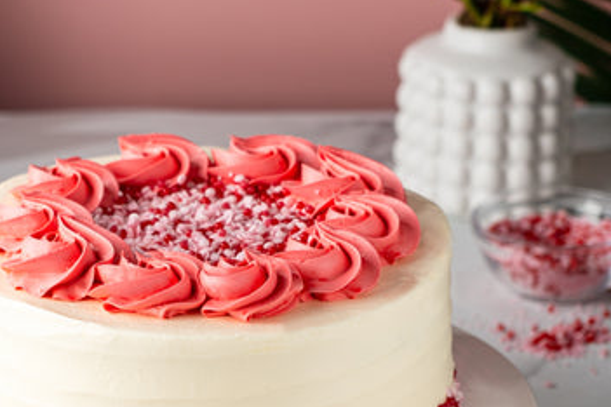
the white textured vase @ x=483, y=115 span across:
0.12 m
the white textured vase @ x=483, y=115 depth:
1.32 m
